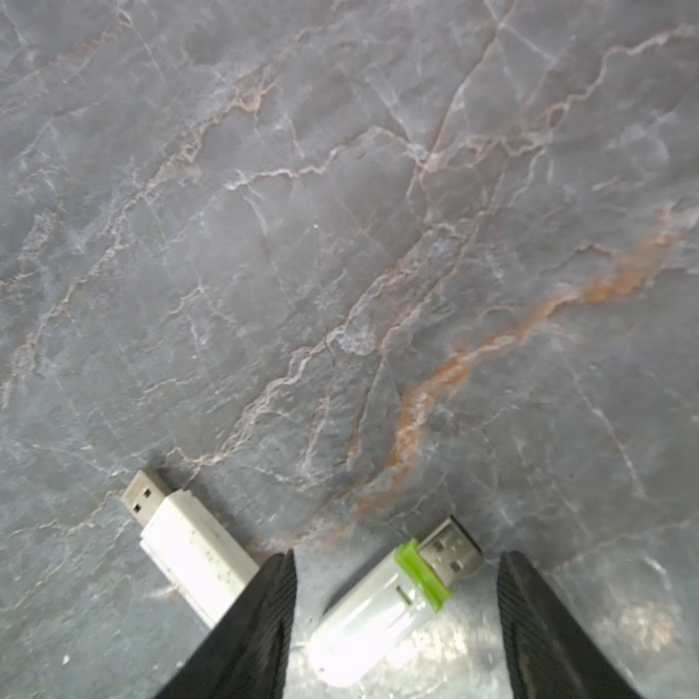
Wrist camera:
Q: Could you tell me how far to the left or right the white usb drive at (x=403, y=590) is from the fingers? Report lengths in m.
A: Roughly 0.001 m to the right.
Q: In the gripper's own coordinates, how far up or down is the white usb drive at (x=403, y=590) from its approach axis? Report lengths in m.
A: Offset is 0.007 m down.
